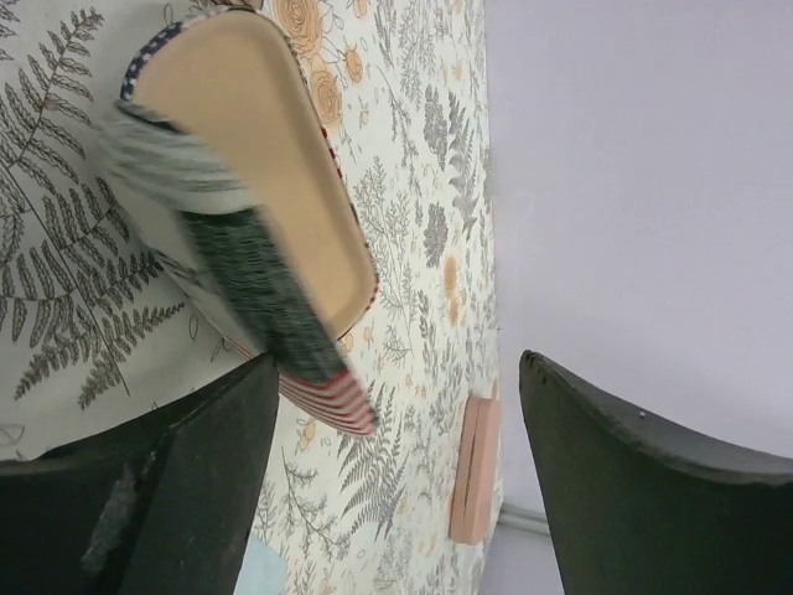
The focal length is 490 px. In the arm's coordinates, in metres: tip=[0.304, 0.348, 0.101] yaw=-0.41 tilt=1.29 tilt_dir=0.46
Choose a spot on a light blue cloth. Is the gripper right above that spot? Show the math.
Light blue cloth: pixel (263, 575)
Spot straight below the gripper: (188, 349)
Offset right in the image: about 0.047 m
Offset up in the image: about -0.119 m
Image right, in the arm's axes = (cos(yaw), sin(yaw)) = (cos(-0.41), sin(-0.41)) = (0.917, -0.399)
Image up, in the arm's axes = (-sin(yaw), cos(yaw)) = (0.399, 0.917)
Move = offset right * image right + offset up * image up = 0.047 * (0.917, -0.399) + (-0.119) * (0.399, 0.917) = (-0.004, -0.128) m
New position = tip + move = (0.304, 0.348) + (-0.004, -0.128) = (0.300, 0.220) m
Length of the move = sqrt((-0.004)^2 + (-0.128)^2) = 0.128 m
Lined up (within 0.02 m)? 0.128 >= 0.02, so no
